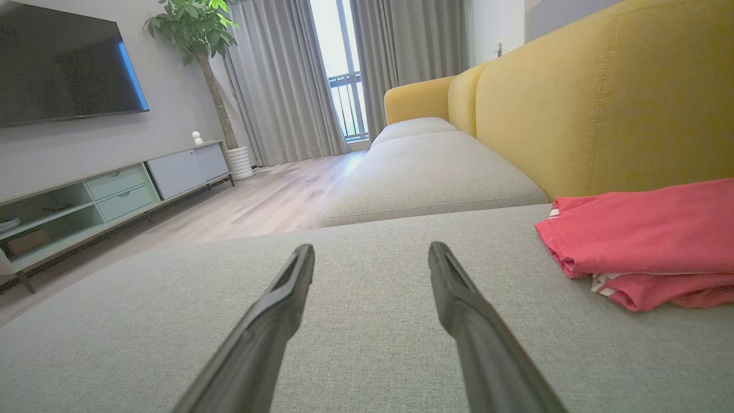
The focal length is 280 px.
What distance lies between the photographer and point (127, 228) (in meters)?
2.229

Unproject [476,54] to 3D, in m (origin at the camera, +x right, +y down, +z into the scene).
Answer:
(1.053, -1.688, 2.696)

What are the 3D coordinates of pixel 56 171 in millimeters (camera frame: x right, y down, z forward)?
(-2073, -382, 1783)

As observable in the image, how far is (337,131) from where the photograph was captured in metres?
3.724

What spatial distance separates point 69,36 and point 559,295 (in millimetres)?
3094

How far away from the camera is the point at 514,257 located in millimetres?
316

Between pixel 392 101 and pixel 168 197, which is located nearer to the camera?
pixel 168 197

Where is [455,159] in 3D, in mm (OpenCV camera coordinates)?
(262, -208, 845)

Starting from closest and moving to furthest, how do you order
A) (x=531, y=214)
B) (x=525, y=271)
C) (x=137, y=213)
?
(x=525, y=271), (x=531, y=214), (x=137, y=213)

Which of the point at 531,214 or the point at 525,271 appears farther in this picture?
the point at 531,214

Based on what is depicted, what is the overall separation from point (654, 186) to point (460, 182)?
35.3 cm

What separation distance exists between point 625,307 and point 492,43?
2481 mm

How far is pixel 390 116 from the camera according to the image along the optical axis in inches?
106.35

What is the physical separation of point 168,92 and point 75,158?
46.10 inches

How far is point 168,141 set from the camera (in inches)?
105.31

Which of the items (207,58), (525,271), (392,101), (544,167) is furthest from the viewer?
(207,58)

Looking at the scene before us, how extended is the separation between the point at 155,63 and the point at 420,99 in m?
2.512

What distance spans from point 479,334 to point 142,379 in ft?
1.040

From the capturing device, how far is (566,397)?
6.92 inches

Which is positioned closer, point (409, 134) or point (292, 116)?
point (409, 134)

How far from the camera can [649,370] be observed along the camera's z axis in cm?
18.1

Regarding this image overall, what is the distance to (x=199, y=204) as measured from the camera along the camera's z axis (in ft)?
8.367

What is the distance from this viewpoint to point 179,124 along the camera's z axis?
2809 millimetres
